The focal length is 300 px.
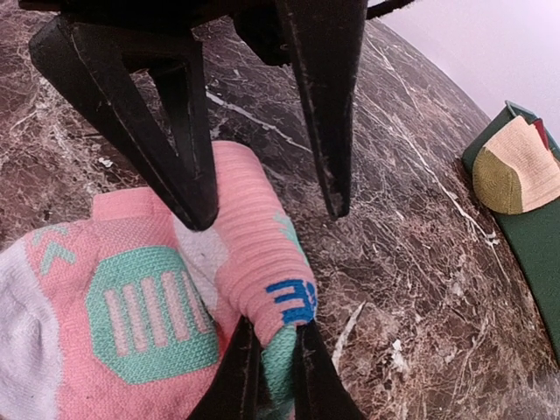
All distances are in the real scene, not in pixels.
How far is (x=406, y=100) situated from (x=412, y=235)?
191 mm

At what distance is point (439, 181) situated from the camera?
23.7 cm

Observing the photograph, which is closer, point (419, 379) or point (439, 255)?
point (419, 379)

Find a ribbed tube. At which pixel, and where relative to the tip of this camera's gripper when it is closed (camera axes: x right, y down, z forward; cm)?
(259, 254), offset (-0.5, -1.7, 0.6)

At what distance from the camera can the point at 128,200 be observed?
0.115m

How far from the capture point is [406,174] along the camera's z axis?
22.0cm

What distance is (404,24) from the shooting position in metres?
0.476

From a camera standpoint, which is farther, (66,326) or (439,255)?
(439,255)

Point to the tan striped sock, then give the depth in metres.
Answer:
(519, 167), 0.206 metres

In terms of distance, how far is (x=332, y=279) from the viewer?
147mm

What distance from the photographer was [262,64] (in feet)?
0.738

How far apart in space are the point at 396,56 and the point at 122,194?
0.429m

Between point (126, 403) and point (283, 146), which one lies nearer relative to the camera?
point (126, 403)

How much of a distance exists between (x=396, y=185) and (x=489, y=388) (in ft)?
0.549

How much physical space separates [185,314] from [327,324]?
0.230ft

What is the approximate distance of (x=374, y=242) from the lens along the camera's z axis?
170 millimetres

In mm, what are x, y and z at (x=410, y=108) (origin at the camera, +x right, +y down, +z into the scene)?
(152, -112, 291)

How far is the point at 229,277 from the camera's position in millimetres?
86

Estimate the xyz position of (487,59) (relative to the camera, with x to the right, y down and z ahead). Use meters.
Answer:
(0.410, -0.288, 0.416)
